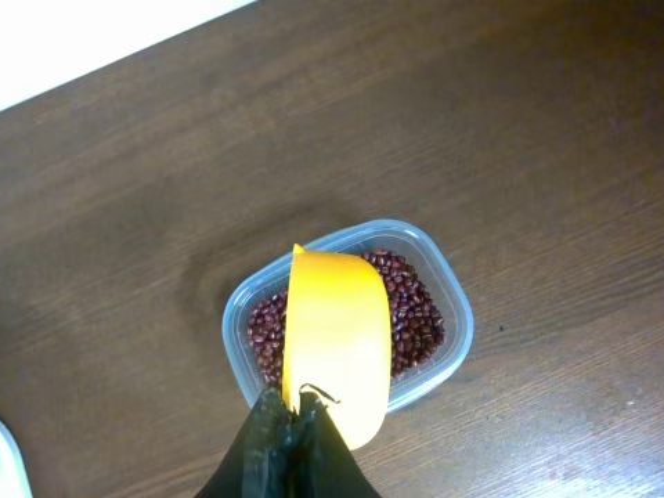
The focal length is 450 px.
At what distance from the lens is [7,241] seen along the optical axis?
39.7 cm

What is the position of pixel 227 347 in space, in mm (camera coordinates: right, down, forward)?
(-71, 67, 298)

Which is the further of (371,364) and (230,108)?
(230,108)

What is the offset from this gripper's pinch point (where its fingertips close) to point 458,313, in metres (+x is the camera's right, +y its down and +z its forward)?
(0.091, 0.008, 0.211)

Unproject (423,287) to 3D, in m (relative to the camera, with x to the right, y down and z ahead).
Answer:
(0.067, 0.028, 0.340)

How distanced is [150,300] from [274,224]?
128 millimetres

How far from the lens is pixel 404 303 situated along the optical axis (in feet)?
1.105

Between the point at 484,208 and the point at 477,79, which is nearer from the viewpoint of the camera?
the point at 484,208

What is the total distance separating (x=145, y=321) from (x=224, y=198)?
12.9 centimetres

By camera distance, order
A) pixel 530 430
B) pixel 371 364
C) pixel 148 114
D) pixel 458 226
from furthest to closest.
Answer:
pixel 148 114
pixel 458 226
pixel 530 430
pixel 371 364

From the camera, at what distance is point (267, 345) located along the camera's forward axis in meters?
0.324

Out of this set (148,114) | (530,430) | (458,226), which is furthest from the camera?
(148,114)

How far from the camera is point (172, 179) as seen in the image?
0.413 m

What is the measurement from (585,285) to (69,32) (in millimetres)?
506

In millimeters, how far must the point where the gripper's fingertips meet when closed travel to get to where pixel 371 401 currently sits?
17

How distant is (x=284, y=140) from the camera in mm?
423

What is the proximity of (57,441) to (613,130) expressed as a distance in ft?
1.808

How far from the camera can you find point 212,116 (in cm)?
43.1

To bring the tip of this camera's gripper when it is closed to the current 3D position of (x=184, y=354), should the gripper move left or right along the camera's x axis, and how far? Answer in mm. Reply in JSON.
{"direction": "left", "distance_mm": 116}

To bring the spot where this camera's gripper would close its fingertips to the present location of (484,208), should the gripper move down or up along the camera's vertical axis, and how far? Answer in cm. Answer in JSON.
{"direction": "up", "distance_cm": 7.0}

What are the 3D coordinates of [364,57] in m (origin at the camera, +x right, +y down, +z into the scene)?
(0.031, -0.190, 0.448)

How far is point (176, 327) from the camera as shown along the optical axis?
1.230ft

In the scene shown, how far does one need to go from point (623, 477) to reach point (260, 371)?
0.277 m

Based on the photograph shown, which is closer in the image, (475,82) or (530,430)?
(530,430)

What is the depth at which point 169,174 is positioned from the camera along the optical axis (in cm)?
41.4

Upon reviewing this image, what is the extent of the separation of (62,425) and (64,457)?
0.025 metres

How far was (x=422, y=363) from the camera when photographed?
1.060 ft
